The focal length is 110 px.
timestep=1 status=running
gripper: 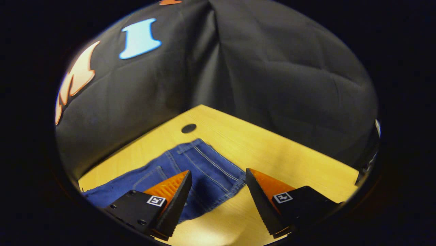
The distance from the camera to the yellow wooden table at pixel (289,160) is 18.3cm.
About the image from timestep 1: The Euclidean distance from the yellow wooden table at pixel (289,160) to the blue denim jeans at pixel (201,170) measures 18.6cm.
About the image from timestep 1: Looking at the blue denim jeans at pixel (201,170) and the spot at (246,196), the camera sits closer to the spot at (246,196).
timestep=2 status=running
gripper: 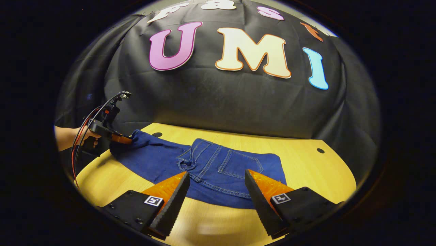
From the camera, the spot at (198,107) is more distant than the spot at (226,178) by 24.9cm.
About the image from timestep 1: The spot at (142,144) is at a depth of 31.7cm.
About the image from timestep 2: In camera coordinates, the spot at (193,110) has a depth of 52.9cm.
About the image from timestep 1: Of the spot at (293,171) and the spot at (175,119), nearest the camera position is the spot at (293,171).
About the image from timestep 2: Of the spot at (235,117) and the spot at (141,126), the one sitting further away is the spot at (141,126).
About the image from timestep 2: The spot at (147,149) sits 37.0cm from the camera.
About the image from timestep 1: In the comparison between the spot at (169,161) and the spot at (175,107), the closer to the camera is the spot at (169,161).
